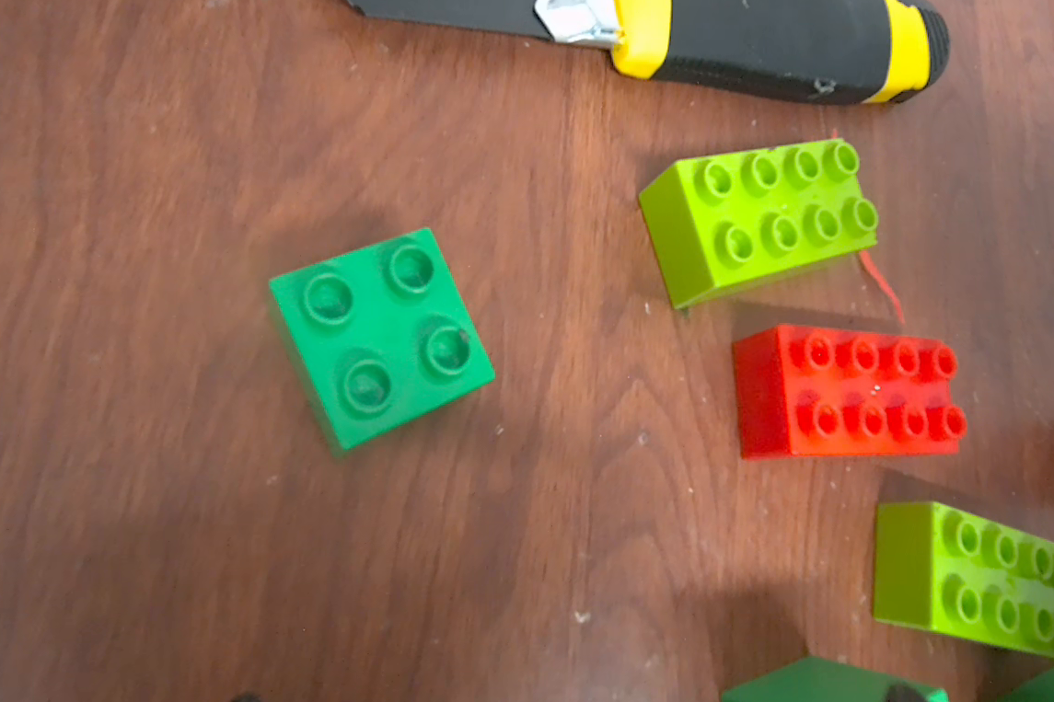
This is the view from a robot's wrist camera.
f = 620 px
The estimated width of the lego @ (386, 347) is 3.1 cm.
